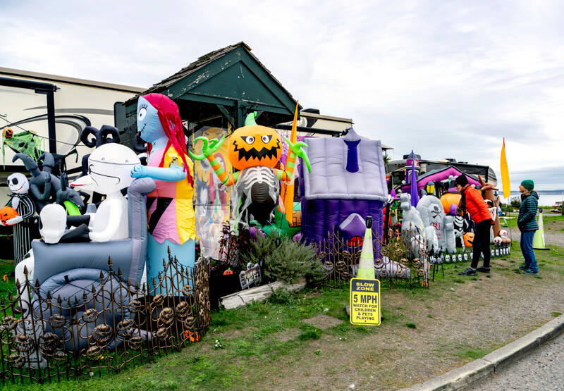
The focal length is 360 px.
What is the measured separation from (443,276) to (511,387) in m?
4.08

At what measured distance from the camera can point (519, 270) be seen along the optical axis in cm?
805

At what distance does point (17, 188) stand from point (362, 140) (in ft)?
22.9

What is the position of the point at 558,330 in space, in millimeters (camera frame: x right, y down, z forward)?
(3679, 1790, 4770)

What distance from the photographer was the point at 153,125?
4.79 m

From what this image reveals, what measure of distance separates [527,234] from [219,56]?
7595 millimetres

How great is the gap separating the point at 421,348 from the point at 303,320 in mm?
1544

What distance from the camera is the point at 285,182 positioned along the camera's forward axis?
6.82 m

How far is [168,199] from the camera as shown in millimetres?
4598

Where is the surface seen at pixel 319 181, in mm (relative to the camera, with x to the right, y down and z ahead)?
(725, -271, 6895)

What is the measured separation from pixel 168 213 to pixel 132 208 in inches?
19.3

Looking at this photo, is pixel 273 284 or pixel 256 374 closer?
pixel 256 374

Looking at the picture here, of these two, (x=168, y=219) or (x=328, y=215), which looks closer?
(x=168, y=219)

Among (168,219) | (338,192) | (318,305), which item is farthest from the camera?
(338,192)

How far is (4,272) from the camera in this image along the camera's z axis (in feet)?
25.0

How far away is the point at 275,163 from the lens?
6484 mm

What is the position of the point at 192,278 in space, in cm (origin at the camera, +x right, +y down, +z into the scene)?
(-109, 102, 438)

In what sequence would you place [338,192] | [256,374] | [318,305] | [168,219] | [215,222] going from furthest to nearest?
[215,222] → [338,192] → [318,305] → [168,219] → [256,374]

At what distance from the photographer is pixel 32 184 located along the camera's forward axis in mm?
7277

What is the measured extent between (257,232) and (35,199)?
4.73 m

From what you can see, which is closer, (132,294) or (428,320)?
(132,294)

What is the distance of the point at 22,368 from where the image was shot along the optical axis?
361 cm

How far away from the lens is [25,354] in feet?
12.0
